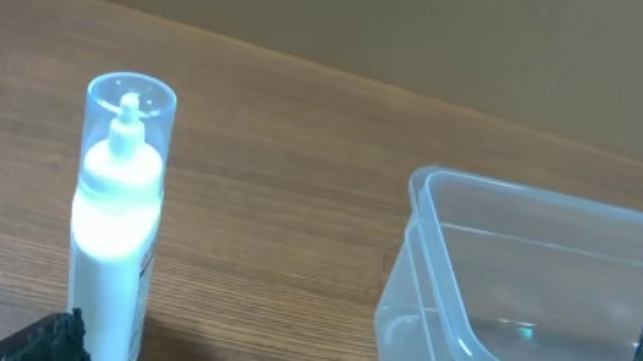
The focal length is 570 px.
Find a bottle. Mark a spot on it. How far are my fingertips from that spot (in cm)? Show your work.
Where the fingertips would meet: pixel (359, 343), depth ≈ 9.5 cm
Bottle: pixel (129, 106), depth ≈ 19.8 cm
Ahead = object depth − fingertip depth = 19.8 − 9.5 = 10.3 cm
Right of the fingertips ≈ -8.1 cm
Down from the fingertips ≈ -4.6 cm
Total distance = √(ahead² + right² + down²) = √(10.3² + (-8.1)² + (-4.6)²) = 13.9 cm
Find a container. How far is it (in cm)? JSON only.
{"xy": [536, 270], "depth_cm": 34.5}
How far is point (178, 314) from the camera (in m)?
0.29
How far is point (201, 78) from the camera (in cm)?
50.4
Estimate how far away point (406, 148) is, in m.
0.52
